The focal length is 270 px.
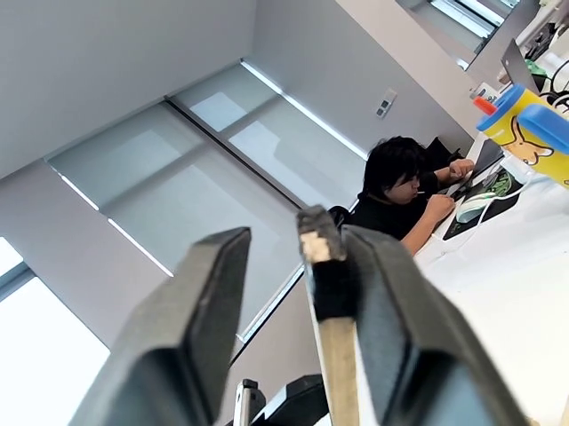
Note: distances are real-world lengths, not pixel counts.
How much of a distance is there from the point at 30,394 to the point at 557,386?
2.137m

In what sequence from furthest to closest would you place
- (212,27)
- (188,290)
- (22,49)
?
(212,27)
(22,49)
(188,290)

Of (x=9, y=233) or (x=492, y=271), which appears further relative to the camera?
(x=9, y=233)

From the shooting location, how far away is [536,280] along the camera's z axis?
403 mm

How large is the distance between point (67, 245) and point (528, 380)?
2.042 metres

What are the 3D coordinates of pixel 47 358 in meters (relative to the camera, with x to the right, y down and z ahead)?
(-1.339, 0.735, 1.486)

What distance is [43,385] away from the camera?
1435mm

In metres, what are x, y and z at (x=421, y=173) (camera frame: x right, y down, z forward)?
(0.505, -0.200, 1.021)

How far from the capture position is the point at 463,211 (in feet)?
2.449

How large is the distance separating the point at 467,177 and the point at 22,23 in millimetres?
1966

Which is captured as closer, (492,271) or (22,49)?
(492,271)

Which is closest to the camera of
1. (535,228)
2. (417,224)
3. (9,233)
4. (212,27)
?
(535,228)

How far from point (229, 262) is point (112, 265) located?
6.154 feet

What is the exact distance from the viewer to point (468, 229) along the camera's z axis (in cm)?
71.6

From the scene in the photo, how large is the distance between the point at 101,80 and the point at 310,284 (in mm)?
2095

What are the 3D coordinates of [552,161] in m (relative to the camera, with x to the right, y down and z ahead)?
(0.407, -0.101, 0.410)

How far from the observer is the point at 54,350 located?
4.955 ft

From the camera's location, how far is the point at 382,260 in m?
0.070

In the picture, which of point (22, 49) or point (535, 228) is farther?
point (22, 49)

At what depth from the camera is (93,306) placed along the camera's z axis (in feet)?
5.002

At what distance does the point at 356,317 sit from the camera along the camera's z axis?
84 mm

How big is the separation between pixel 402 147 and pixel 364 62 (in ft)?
4.852

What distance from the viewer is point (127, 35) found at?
155.3 cm
